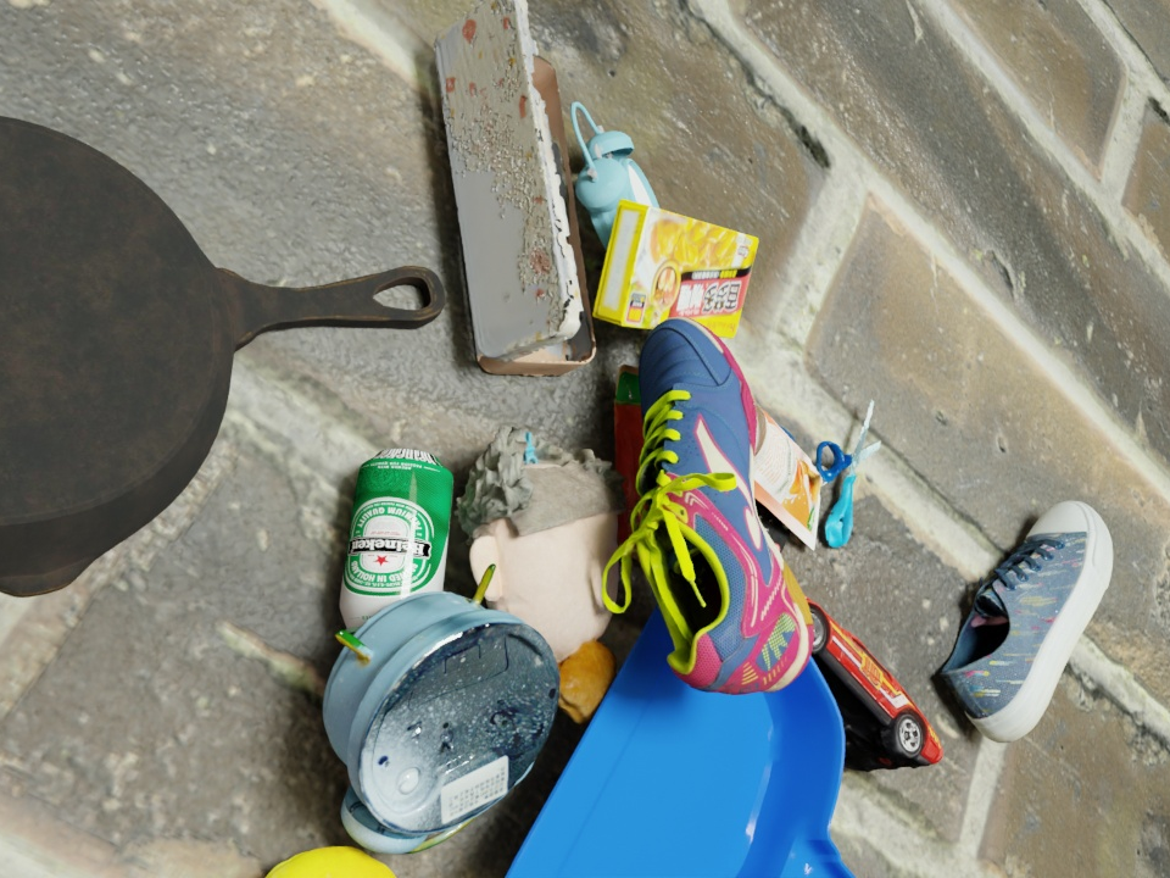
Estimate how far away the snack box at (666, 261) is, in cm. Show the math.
Opposite edges: (604, 257), (746, 295)
True size across the line of sight: about 9.8 cm
Size in pixels = sqrt((746 - 604)^2 + (295 - 257)^2) = 147 px
Focal length: about 1120 px
Distance from the camera = focal length * true size / size in pixels = 1120 * 9.8 / 147 = 74.7 cm
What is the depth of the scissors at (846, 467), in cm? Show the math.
Opposite edges: (873, 399), (826, 544)
True size across the line of sight: about 11.6 cm
Size in pixels = sqrt((873 - 826)^2 + (544 - 399)^2) = 152 px
Distance from the camera = focal length * true size / size in pixels = 1120 * 11.6 / 152 = 85.5 cm
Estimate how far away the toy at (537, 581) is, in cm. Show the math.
Opposite edges: (584, 449), (575, 722)
True size across the line of sight: about 16.0 cm
Size in pixels = sqrt((584 - 575)^2 + (722 - 449)^2) = 273 px
Distance from the camera = focal length * true size / size in pixels = 1120 * 16.0 / 273 = 65.6 cm
